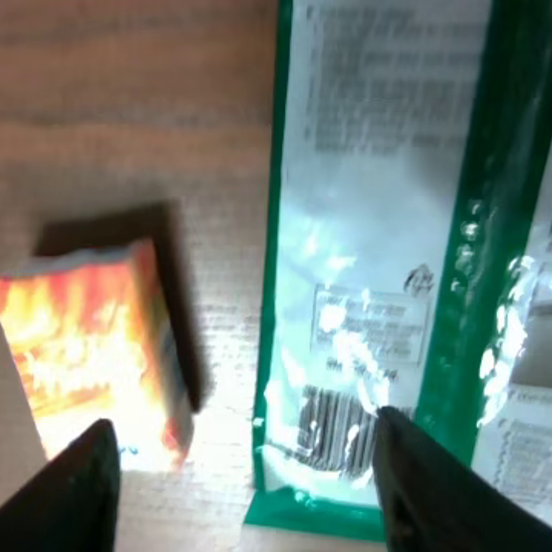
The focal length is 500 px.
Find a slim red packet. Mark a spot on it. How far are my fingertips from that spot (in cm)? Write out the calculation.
Where the fingertips would meet: pixel (233, 456), depth ≈ 9.5 cm
Slim red packet: pixel (80, 307), depth ≈ 15.0 cm
Ahead = object depth − fingertip depth = 15.0 − 9.5 = 5.5 cm
Right of the fingertips ≈ -4.6 cm
Down from the fingertips ≈ -2.5 cm
Distance = √(ahead² + right² + down²) = √(5.5² + (-4.6)² + (-2.5)²) = 7.6 cm
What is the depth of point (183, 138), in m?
0.159
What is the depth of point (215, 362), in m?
0.183
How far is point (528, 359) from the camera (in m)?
0.144
